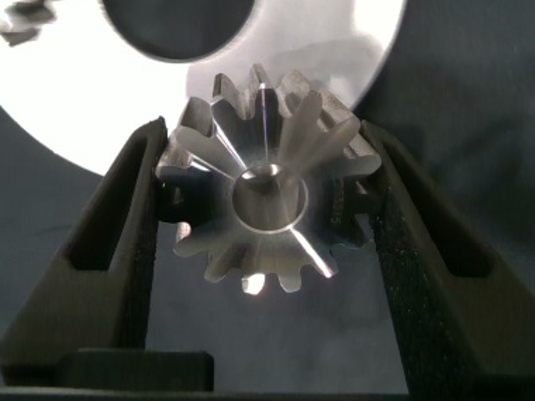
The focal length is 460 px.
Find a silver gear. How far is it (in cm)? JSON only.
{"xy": [268, 152], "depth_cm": 10.0}
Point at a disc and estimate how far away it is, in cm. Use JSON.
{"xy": [73, 82], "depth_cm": 15.6}
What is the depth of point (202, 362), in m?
0.065
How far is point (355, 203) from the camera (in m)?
0.102
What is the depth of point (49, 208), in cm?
17.6
